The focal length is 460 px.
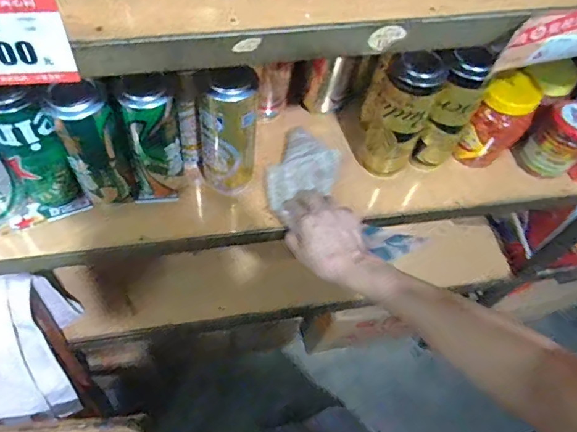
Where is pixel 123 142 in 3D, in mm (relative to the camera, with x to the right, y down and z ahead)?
(-192, -83, 530)

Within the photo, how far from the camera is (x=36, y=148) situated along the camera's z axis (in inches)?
19.13

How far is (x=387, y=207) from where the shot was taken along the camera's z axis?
29.65 inches

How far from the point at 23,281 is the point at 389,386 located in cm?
94.2

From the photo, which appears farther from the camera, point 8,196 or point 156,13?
point 8,196

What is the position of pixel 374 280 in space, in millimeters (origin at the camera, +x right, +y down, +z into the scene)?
(88, 68, 479)

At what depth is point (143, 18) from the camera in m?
0.33

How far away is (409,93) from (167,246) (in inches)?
13.35

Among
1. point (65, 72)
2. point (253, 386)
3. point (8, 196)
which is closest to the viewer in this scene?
point (65, 72)

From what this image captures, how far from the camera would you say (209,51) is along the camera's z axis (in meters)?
0.34

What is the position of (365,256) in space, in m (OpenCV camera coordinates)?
(0.083, 0.046, 0.510)

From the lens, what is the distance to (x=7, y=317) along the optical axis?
0.59m

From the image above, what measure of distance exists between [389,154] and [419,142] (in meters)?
0.05

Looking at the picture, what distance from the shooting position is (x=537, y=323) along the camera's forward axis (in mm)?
1590

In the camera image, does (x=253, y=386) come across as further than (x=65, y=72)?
Yes

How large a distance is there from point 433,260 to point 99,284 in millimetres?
703

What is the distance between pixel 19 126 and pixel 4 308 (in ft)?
0.87

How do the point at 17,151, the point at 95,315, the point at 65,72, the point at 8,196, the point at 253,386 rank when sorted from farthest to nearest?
the point at 253,386 → the point at 95,315 → the point at 8,196 → the point at 17,151 → the point at 65,72

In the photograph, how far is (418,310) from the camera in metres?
0.45

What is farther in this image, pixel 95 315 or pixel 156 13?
pixel 95 315

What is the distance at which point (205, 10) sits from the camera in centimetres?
34.7

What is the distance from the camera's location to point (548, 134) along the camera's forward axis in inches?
25.35

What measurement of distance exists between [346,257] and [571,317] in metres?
1.34
